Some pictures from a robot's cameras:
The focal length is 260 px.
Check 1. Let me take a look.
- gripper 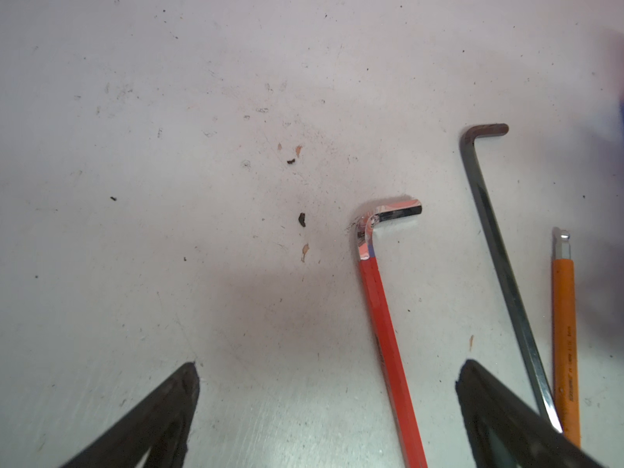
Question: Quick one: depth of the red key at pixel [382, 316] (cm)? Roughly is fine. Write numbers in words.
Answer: fifteen centimetres

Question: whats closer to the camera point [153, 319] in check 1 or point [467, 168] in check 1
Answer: point [153, 319] in check 1

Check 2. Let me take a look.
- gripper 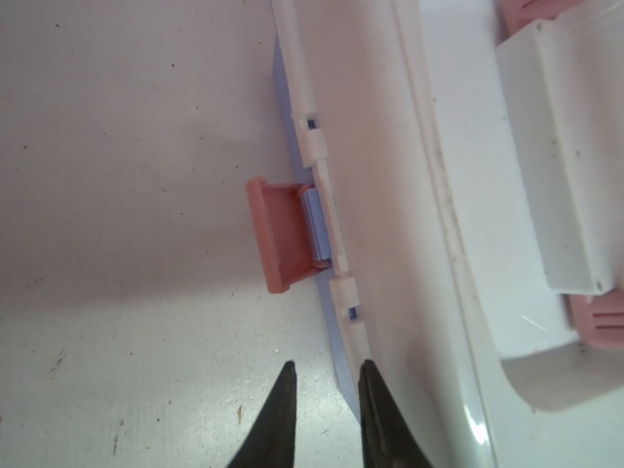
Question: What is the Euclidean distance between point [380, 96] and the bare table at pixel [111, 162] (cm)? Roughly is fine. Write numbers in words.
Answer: seventeen centimetres

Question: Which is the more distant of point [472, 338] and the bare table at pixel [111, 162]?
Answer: the bare table at pixel [111, 162]

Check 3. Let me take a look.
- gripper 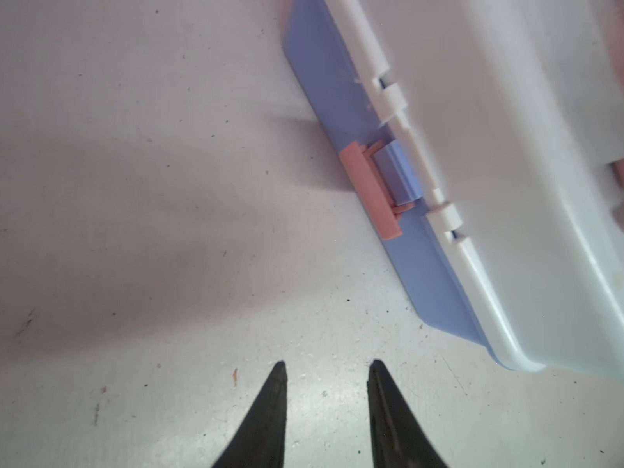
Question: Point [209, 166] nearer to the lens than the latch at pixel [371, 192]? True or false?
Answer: false

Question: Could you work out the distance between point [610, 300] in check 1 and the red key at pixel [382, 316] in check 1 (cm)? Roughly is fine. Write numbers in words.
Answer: nineteen centimetres

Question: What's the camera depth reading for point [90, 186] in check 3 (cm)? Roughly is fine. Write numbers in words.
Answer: fifteen centimetres

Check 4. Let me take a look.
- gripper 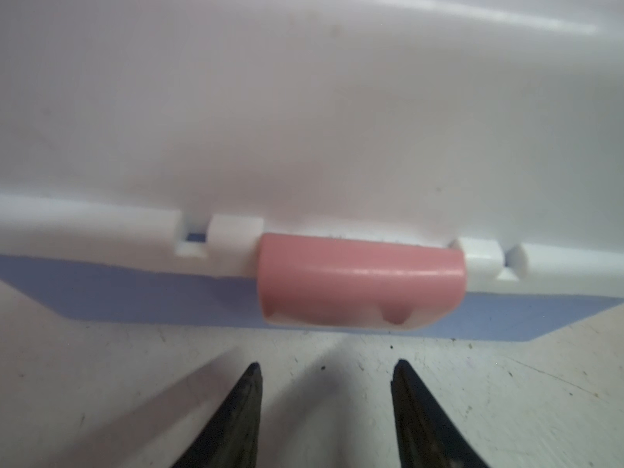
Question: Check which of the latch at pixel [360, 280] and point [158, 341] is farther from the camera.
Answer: point [158, 341]

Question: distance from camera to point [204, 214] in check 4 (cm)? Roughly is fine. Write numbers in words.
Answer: six centimetres

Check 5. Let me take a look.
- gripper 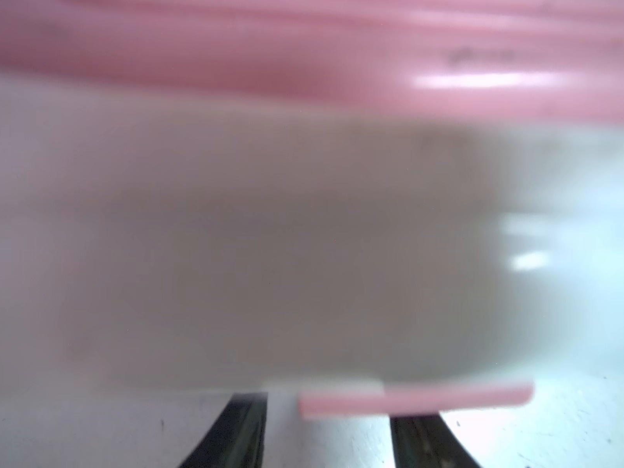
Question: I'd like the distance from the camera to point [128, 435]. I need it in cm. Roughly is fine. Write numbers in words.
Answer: twelve centimetres

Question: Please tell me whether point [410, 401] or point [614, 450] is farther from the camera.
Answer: point [614, 450]

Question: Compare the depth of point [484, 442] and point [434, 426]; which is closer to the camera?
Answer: point [434, 426]

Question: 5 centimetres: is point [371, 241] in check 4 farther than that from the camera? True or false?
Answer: true

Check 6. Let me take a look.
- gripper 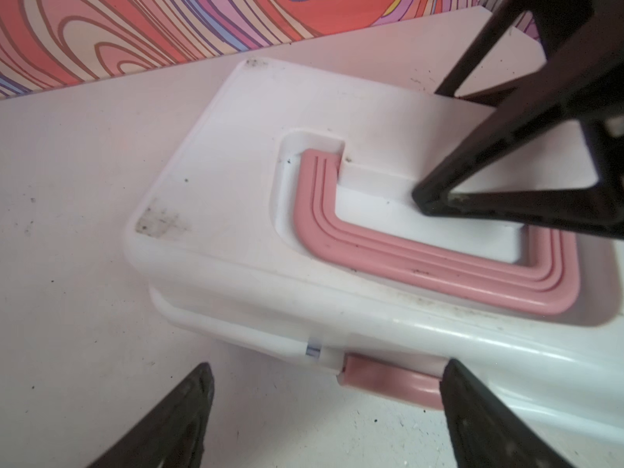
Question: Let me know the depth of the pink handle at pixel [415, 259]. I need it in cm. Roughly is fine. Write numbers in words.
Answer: ten centimetres

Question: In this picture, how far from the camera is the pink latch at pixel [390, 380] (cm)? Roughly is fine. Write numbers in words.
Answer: twelve centimetres

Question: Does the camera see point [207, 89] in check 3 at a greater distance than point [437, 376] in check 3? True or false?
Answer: false

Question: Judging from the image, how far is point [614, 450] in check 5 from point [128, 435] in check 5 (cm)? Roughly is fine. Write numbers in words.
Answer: twenty-two centimetres

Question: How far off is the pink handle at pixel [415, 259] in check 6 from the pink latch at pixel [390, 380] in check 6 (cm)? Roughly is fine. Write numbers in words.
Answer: five centimetres

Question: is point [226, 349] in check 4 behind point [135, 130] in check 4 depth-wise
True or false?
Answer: true

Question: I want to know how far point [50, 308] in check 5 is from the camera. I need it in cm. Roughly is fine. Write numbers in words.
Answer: thirteen centimetres

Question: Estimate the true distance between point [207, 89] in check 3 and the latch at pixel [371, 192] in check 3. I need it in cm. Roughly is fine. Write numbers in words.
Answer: thirteen centimetres

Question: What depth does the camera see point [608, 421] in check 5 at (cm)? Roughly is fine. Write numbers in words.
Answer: twelve centimetres

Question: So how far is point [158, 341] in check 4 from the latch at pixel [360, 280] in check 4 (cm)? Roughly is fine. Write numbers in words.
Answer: eleven centimetres

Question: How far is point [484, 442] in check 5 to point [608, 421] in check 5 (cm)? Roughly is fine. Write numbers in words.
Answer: six centimetres

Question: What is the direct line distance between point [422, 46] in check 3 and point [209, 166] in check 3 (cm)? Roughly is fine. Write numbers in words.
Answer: thirteen centimetres

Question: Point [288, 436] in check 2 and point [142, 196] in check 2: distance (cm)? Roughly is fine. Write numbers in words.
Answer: sixteen centimetres

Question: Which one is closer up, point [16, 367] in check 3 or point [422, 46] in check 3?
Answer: point [422, 46] in check 3

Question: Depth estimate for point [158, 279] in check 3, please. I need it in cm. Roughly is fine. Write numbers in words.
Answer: sixteen centimetres

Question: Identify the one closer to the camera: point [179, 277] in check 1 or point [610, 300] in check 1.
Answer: point [179, 277] in check 1

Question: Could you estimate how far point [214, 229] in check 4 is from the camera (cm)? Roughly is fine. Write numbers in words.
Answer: six centimetres

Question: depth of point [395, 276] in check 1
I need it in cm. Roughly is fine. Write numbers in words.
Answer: seventeen centimetres

